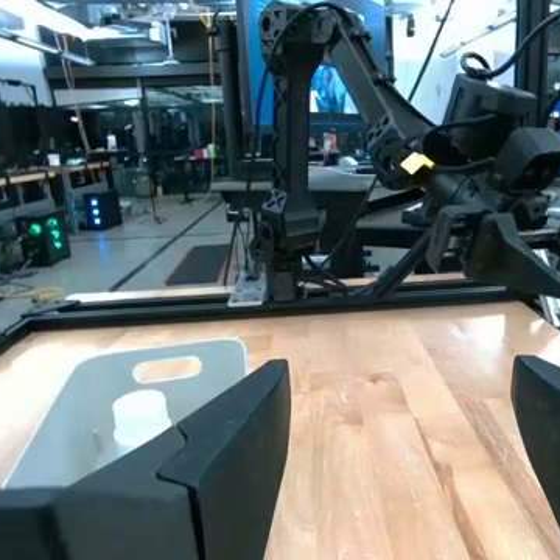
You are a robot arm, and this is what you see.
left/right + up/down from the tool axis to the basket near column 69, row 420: Left: 215 mm / down: 159 mm.
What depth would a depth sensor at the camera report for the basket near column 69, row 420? ~361 mm.
